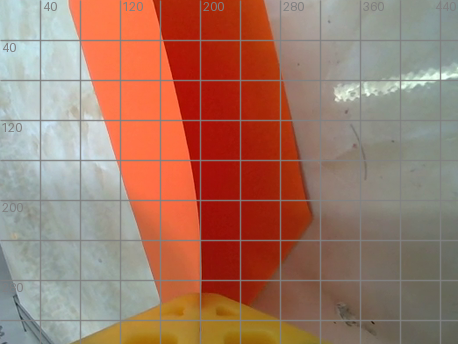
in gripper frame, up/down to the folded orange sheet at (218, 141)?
Seen from the wrist camera, the folded orange sheet at (218, 141) sits off the gripper axis vertically, at 1.8 inches up.
